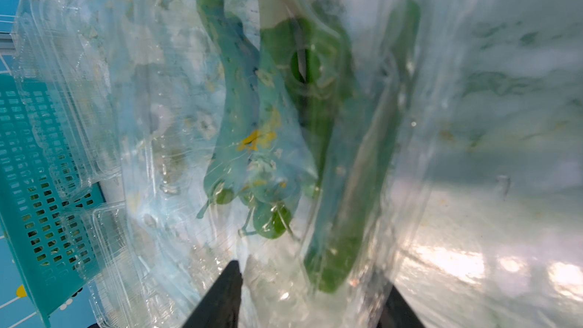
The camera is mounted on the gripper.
Operator: 4 inches forward along the gripper axis — would that still leave it short of the teal basket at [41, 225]?
a) No
b) Yes
Robot: b) Yes
Operator: What is the lateral distance, with direction, from the gripper tips to the teal basket?
a) 13.8 inches right
b) 13.8 inches left
Robot: b) 13.8 inches left
